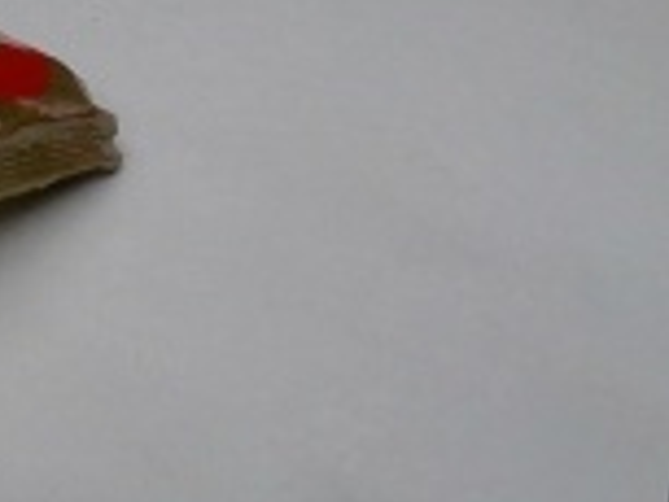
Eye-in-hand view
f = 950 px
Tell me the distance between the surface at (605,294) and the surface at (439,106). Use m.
Going straight from the surface at (605,294) to the surface at (439,106) covers 0.076m.
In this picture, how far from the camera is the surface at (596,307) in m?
The camera sees the surface at (596,307) at a depth of 0.236m.
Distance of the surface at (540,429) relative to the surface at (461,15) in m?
The straight-line distance between the surface at (461,15) and the surface at (540,429) is 0.175m.
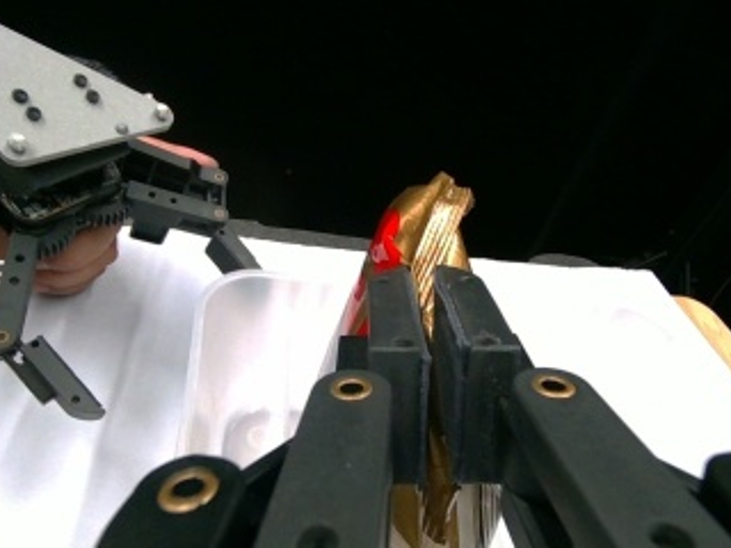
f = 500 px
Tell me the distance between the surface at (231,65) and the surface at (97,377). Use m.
Going straight from the surface at (231,65) to the surface at (97,377) covers 0.929m.
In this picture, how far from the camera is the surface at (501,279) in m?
The camera sees the surface at (501,279) at a depth of 0.399m.
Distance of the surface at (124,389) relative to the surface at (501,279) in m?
The straight-line distance between the surface at (501,279) and the surface at (124,389) is 0.279m.
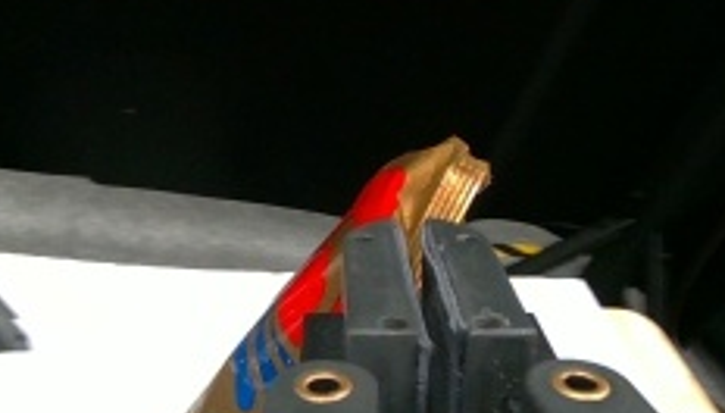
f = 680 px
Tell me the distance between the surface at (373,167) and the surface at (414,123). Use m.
Going straight from the surface at (373,167) to the surface at (414,123) covers 0.123m.
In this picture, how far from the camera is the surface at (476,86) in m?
The camera sees the surface at (476,86) at a depth of 1.261m.
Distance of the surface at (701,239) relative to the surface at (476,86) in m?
The straight-line distance between the surface at (476,86) and the surface at (701,239) is 0.541m.
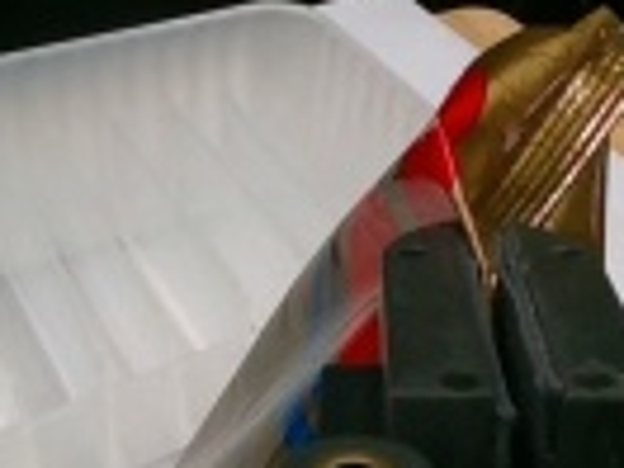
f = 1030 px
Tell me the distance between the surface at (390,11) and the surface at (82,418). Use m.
Going straight from the surface at (390,11) to the surface at (82,418) covers 0.383m.
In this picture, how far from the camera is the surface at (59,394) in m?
The camera sees the surface at (59,394) at a depth of 0.386m.
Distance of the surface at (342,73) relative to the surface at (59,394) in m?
The straight-line distance between the surface at (59,394) and the surface at (342,73) is 0.168m.
